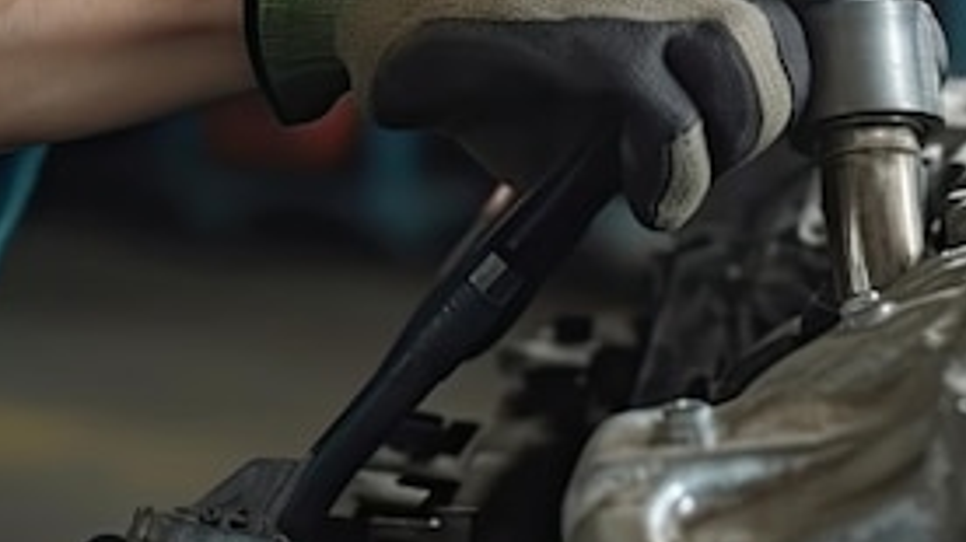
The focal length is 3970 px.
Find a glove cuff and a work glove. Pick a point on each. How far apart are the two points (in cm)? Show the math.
Glove cuff: pixel (295, 5), depth ≈ 131.4 cm
Work glove: pixel (554, 29), depth ≈ 125.2 cm
Gap across the image ≈ 8.5 cm
Depth gap = 131.4 - 125.2 = 6.2 cm
Straight-line distance = sqrt(gap across the image^2 + depth gap^2) = sqrt(8.5^2 + 6.2^2) = 10.5 cm
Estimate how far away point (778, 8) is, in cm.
128.7
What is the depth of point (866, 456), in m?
1.101
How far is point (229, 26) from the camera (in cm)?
133.8
